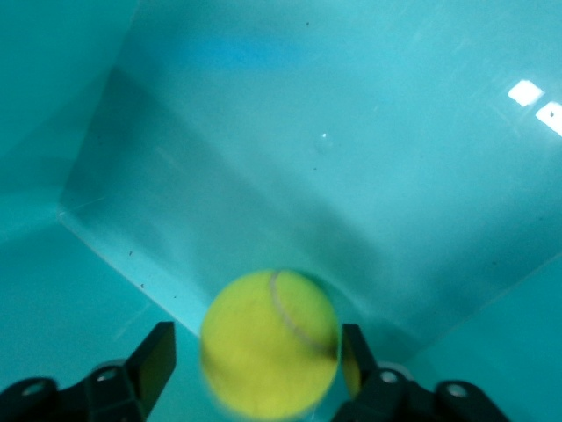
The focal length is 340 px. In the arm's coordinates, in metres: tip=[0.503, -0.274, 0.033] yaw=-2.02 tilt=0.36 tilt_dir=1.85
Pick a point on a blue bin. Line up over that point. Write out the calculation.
Blue bin: at (367, 147)
Going straight down, the gripper lands at: (260, 336)
Gap right in the image ≈ 0.042 m
Gap up in the image ≈ 0.088 m
Image right, in the arm's axes = (cos(yaw), sin(yaw)) = (cos(-2.02), sin(-2.02)) = (-0.434, -0.901)
Image up, in the arm's axes = (-sin(yaw), cos(yaw)) = (0.901, -0.434)
Move = gap right × image right + gap up × image up = 0.042 × (-0.434, -0.901) + 0.088 × (0.901, -0.434) = (0.061, -0.076) m
Target = tip + move = (0.503, -0.274) + (0.061, -0.076) = (0.564, -0.350) m
Length of the move = √(0.061² + (-0.076)²) = 0.097 m
Lined up before moving (within 0.02 m)? 0.097 ≥ 0.02, so no
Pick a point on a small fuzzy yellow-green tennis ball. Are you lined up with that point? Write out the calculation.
Small fuzzy yellow-green tennis ball: at (270, 336)
Going straight down, the gripper lands at: (260, 336)
Gap right in the image ≈ 0.008 m
Gap up in the image ≈ 0.011 m
Image right, in the arm's axes = (cos(yaw), sin(yaw)) = (cos(-2.02), sin(-2.02)) = (-0.434, -0.901)
Image up, in the arm's axes = (-sin(yaw), cos(yaw)) = (0.901, -0.434)
Move = gap right × image right + gap up × image up = 0.008 × (-0.434, -0.901) + 0.011 × (0.901, -0.434) = (0.006, -0.012) m
Target = tip + move = (0.503, -0.274) + (0.006, -0.012) = (0.509, -0.286) m
Length of the move = √(0.006² + (-0.012)²) = 0.013 m
Lined up (within 0.02 m)? 0.013 < 0.02, so yes
